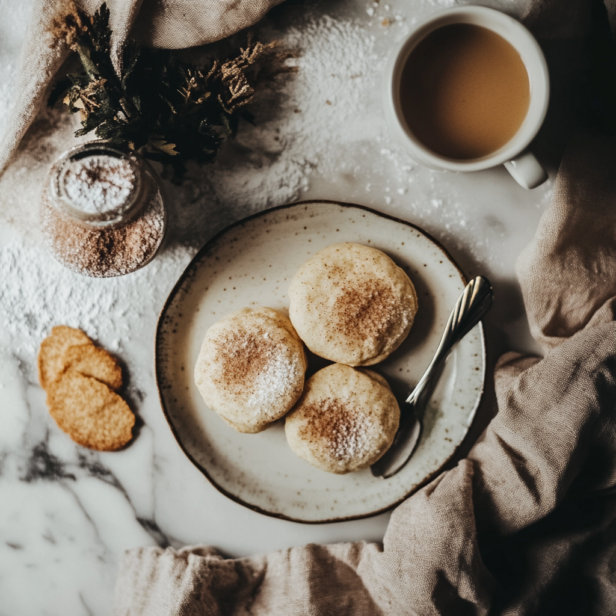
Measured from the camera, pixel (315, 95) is 47.0 cm away.
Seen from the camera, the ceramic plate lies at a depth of 47.5 cm.
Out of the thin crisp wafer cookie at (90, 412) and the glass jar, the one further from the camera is the thin crisp wafer cookie.
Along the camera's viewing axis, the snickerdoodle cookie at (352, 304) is 44.8 cm out.
